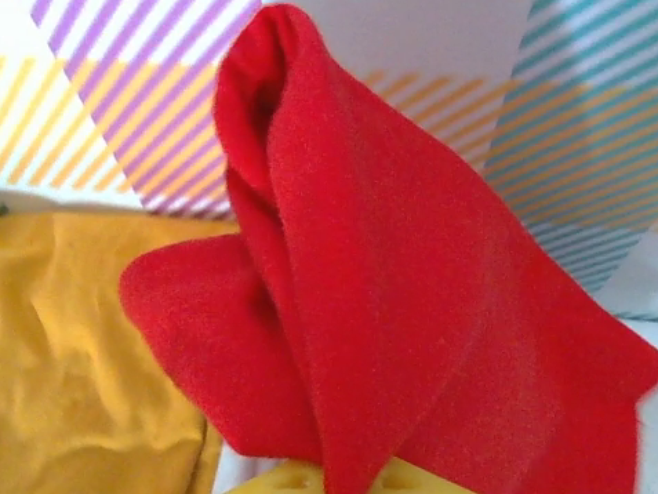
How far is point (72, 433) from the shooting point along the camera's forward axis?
0.253 meters

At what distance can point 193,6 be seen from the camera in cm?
18.9

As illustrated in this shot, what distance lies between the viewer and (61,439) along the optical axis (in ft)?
0.827

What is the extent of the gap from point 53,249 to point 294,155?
9.70 inches

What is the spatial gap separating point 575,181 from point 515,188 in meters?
0.026

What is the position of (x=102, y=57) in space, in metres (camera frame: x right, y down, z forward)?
(-0.087, -0.073, 0.214)

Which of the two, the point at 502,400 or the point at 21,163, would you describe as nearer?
the point at 502,400

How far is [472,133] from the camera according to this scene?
222 millimetres

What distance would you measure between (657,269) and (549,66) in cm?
16.0

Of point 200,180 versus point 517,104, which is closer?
point 517,104

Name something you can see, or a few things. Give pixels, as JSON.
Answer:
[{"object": "red shirt", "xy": [392, 307]}]

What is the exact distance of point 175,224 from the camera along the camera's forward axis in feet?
0.959

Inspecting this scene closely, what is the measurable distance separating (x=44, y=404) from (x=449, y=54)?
23.9cm

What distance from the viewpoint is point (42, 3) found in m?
0.197

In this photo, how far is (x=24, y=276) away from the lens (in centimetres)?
28.4

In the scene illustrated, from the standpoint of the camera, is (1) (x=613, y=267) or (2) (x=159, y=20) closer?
(2) (x=159, y=20)

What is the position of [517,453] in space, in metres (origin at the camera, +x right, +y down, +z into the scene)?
(0.050, 0.054, 0.138)

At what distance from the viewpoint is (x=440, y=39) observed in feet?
0.616
